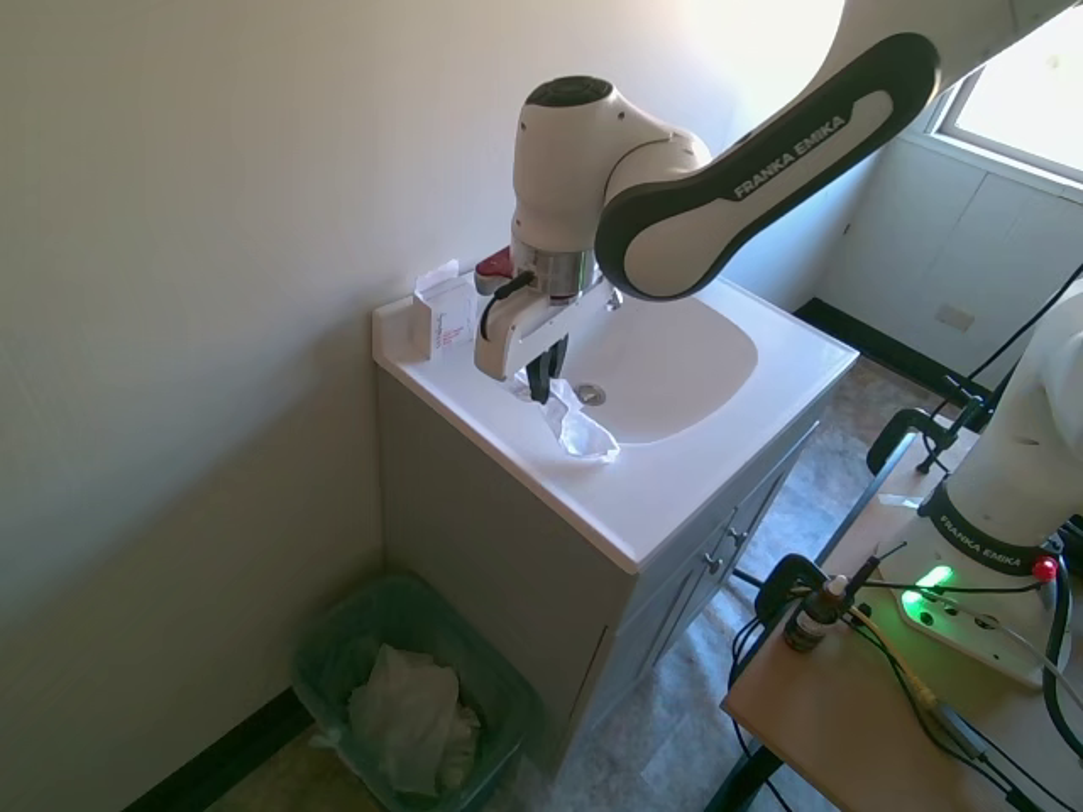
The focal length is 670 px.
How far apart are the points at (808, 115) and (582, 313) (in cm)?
32.4
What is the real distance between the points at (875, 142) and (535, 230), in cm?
27.6
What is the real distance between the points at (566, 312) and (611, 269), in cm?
17.3
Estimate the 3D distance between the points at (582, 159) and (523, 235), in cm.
9.4
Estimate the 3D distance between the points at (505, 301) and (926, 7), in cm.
37.7
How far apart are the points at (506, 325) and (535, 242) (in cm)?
8.0
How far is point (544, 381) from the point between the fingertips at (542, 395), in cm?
4.3
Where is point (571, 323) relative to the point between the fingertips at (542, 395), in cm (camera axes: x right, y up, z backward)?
3.1, 7.5, 7.4
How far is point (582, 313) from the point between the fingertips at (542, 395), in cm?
11.7
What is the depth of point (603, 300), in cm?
75.2
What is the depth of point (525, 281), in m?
0.631
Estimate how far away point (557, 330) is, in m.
0.701
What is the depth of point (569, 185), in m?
0.562
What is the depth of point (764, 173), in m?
0.468
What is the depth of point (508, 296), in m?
0.626
